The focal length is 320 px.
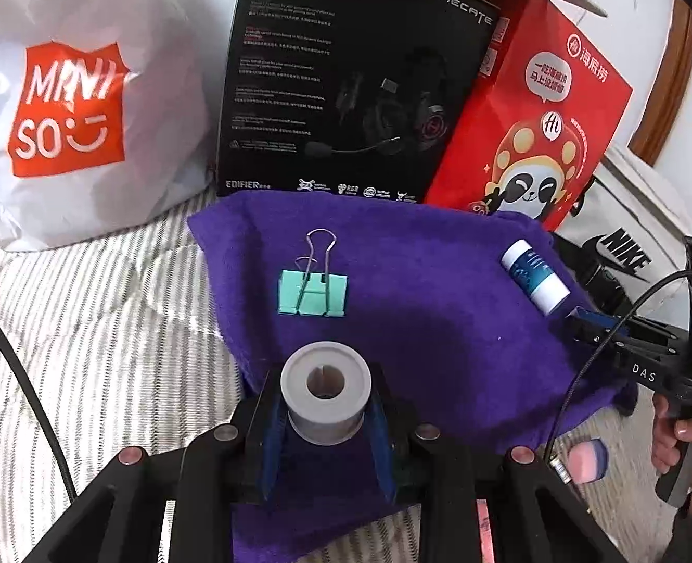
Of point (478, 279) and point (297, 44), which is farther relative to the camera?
point (478, 279)

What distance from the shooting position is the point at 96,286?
0.172 m

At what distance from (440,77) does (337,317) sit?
0.216 m

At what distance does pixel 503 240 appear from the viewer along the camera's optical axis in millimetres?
312

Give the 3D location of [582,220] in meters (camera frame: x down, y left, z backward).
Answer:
(-0.090, -0.343, -0.361)

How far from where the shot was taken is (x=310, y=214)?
235 mm

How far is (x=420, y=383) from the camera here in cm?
18.9

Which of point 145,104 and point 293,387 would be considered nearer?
point 293,387

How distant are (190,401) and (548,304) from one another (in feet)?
0.984

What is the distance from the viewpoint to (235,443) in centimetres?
7.1

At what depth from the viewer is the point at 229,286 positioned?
0.162 metres

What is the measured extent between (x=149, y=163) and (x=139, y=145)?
0.075 feet

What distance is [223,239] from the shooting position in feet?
0.614

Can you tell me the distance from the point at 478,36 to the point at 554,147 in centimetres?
15.4

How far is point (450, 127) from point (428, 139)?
0.026 metres

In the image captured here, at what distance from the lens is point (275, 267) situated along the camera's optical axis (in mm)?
216

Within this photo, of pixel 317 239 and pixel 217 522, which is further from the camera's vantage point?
pixel 317 239

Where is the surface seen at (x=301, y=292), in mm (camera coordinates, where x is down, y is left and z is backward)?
(7, 27, -193)

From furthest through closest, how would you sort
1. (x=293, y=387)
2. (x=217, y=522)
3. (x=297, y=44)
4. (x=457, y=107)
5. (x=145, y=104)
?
1. (x=457, y=107)
2. (x=297, y=44)
3. (x=145, y=104)
4. (x=293, y=387)
5. (x=217, y=522)

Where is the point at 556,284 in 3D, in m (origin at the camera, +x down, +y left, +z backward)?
(0.001, -0.203, -0.258)

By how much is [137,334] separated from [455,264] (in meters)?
0.260

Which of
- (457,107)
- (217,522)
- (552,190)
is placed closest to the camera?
(217,522)

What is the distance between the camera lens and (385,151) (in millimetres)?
272
